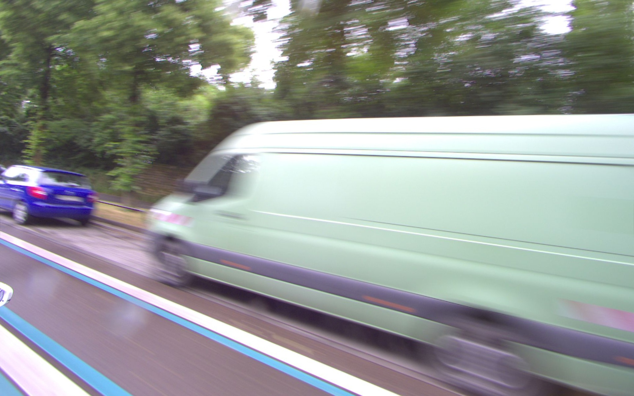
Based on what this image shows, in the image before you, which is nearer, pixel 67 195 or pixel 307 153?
pixel 307 153

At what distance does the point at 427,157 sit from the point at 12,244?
7675 mm

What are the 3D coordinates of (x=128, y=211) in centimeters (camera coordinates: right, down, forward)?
(-668, 15, 1148)

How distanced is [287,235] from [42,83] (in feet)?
58.4

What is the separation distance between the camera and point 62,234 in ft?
26.2

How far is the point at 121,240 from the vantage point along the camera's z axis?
330 inches

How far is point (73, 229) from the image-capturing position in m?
8.80

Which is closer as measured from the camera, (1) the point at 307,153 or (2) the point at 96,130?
(1) the point at 307,153

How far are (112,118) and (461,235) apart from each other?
24.3 metres

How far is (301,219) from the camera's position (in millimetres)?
3931

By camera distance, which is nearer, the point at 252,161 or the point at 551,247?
the point at 551,247

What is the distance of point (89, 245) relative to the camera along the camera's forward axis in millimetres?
7131

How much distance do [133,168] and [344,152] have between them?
10.3 meters

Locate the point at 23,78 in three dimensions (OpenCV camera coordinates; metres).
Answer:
(-13.23, -5.54, 14.61)

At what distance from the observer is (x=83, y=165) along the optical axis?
1074 inches

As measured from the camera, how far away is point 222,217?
4.54 meters

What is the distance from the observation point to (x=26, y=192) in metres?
8.29

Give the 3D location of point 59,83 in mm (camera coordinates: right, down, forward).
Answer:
(-13596, -6260, 17147)

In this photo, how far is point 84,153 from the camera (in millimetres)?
23732

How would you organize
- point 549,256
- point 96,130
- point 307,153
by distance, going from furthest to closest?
point 96,130, point 307,153, point 549,256

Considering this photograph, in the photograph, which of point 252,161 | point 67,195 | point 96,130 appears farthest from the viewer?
point 96,130

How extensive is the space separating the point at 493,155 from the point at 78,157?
93.8ft

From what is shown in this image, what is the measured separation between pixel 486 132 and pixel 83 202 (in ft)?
33.0
